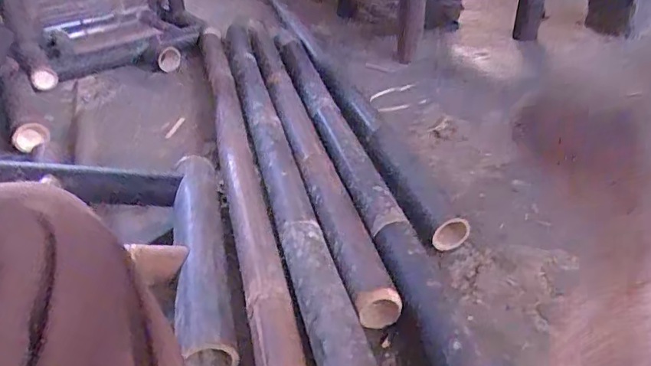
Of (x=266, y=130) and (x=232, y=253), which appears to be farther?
(x=266, y=130)

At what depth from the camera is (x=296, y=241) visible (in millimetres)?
854

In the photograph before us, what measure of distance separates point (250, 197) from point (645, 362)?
87.1cm

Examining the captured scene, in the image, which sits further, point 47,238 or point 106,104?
point 106,104

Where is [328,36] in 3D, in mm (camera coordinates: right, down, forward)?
(9, -509, 1796)

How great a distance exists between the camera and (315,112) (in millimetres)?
1332

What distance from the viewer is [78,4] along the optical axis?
1.993m

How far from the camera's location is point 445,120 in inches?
48.96

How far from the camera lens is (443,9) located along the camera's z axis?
4.876 ft

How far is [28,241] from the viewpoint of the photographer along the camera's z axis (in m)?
0.300

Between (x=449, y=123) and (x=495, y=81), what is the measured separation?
22.02 inches

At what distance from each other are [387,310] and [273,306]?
16.7 cm

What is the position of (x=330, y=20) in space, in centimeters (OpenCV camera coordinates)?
(1.7, -54.8, 173.9)

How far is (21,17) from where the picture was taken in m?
1.883

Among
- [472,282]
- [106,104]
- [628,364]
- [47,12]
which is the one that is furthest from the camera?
[47,12]

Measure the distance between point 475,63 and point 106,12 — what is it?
1.413 metres

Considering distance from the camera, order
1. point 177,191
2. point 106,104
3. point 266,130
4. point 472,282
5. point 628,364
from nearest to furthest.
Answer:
point 628,364 → point 472,282 → point 177,191 → point 266,130 → point 106,104

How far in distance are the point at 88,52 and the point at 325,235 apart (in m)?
1.479

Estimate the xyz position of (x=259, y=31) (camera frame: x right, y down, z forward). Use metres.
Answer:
(-0.261, -0.598, 2.035)

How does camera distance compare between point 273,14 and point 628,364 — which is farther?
point 273,14

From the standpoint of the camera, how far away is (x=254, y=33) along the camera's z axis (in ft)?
6.641

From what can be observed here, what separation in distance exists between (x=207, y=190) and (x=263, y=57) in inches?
35.77

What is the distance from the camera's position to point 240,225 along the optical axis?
0.952 metres
